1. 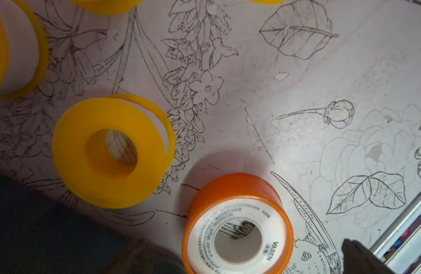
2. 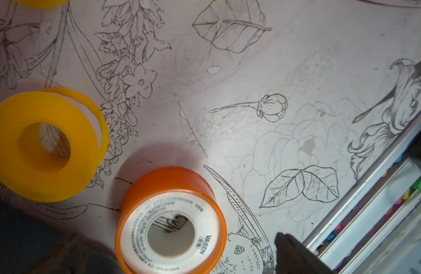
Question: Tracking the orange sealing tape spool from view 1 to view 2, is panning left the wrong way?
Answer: no

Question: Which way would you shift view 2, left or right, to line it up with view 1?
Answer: right

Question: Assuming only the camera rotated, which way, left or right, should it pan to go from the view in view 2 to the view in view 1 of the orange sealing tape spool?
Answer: left

